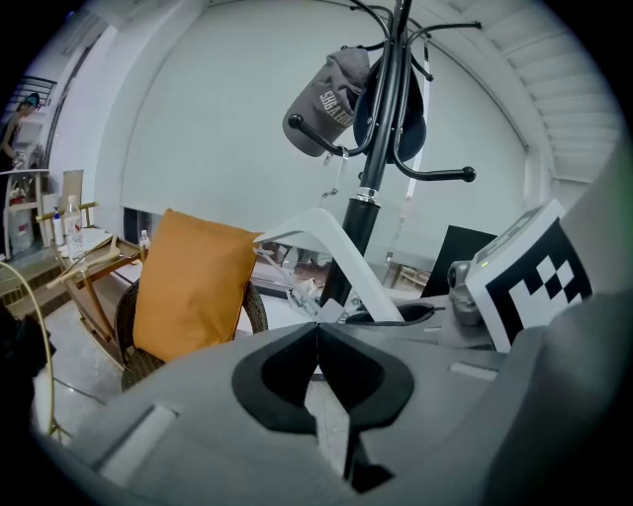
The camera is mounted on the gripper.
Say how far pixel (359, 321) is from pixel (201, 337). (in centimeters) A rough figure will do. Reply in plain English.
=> Going straight from pixel (359, 321) to pixel (201, 337) covers 47 centimeters.
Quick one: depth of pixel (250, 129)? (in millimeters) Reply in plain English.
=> Seen from the camera, pixel (250, 129) lies at a depth of 545 millimeters.
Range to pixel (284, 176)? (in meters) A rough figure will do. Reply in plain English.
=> The depth of pixel (284, 176) is 0.62 meters.
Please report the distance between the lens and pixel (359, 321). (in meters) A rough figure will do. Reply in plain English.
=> The estimated depth of pixel (359, 321) from the camera is 0.13 meters.
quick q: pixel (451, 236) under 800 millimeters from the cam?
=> Yes.
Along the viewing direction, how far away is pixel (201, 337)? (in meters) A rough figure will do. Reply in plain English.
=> Pixel (201, 337) appears at a camera distance of 0.34 meters.
